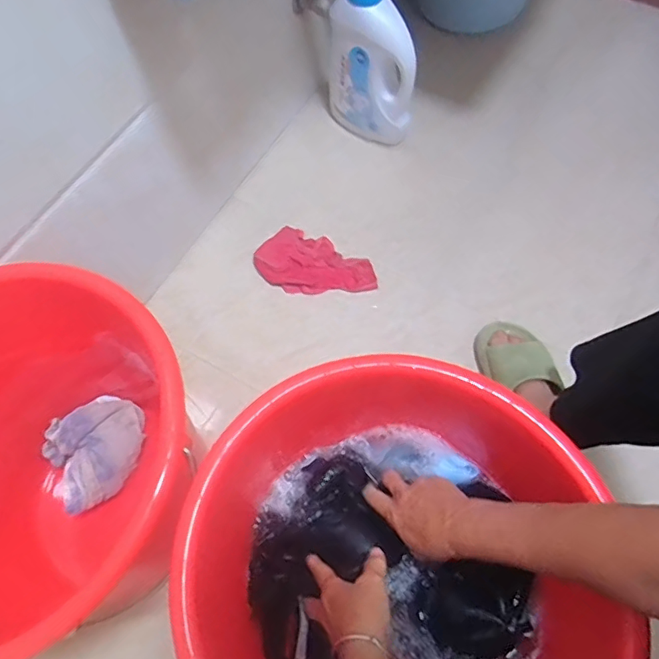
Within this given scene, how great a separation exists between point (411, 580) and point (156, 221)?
0.583m

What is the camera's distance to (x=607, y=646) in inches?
18.90

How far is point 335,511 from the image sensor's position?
57.0 centimetres

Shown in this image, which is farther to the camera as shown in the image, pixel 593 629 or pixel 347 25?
pixel 347 25

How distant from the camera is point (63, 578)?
0.728m

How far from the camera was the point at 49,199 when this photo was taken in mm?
603

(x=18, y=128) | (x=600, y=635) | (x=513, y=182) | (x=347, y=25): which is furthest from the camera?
(x=513, y=182)

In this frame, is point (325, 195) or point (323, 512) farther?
point (325, 195)

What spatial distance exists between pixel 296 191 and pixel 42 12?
1.812 ft

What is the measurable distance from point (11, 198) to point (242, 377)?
0.408m

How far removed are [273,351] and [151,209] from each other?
11.16 inches

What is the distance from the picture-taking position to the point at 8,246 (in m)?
0.582

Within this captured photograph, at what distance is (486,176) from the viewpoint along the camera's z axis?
101.8 cm

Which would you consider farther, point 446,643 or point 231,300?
point 231,300

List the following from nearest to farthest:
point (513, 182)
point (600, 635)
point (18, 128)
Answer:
point (600, 635)
point (18, 128)
point (513, 182)

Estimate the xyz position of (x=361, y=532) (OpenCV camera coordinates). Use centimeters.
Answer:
(3.4, 21.6, 56.0)

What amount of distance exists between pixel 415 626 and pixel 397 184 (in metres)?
0.784

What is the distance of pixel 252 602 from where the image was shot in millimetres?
529

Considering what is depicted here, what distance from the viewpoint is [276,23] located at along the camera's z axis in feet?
2.922

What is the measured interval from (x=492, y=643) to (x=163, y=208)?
680mm

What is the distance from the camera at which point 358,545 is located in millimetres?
555

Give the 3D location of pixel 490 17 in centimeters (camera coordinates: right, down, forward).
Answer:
(33.3, -64.6, 108.9)

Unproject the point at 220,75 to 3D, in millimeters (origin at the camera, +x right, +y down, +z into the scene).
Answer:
(-170, -395, 817)
